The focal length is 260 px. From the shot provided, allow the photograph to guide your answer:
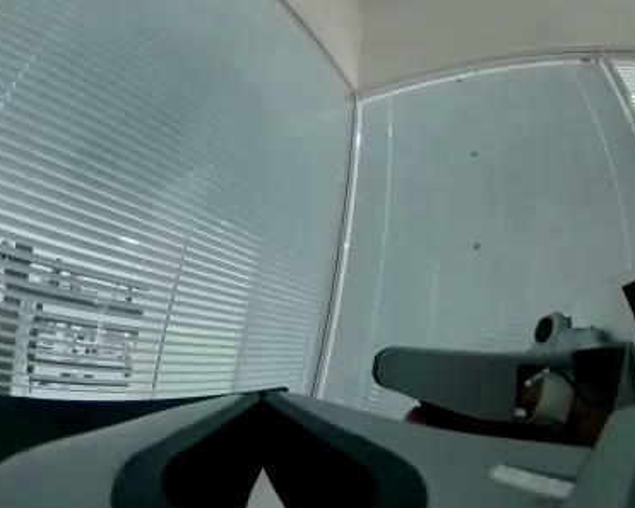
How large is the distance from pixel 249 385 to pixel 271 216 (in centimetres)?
47.5

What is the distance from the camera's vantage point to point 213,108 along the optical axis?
0.533 m

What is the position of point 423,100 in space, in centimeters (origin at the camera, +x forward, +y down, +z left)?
(103.3, -65.7, -47.4)

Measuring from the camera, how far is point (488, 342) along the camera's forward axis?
70.5 centimetres

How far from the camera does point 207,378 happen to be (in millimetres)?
519

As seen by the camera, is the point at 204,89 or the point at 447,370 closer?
the point at 447,370

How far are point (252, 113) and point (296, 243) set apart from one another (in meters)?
0.400

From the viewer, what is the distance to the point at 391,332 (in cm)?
86.1

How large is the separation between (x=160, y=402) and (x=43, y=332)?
26.1 centimetres

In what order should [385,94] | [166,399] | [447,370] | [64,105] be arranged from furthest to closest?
[385,94] → [166,399] → [64,105] → [447,370]

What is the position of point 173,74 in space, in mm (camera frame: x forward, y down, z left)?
(440, -397, 287)

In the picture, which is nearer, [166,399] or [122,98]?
[122,98]

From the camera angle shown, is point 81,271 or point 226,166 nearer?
point 81,271

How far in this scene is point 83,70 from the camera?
0.283 m

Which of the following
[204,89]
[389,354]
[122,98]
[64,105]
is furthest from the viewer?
[204,89]

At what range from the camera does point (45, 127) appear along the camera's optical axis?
24.6 centimetres

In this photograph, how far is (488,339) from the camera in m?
0.709

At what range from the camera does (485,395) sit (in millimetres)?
99

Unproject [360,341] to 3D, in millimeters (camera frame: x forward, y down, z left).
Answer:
(901, 307, -158)

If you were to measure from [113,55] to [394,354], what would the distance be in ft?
2.058

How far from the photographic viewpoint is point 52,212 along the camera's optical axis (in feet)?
0.878

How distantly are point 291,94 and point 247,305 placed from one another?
2.254ft

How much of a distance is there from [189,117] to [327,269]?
0.677 m
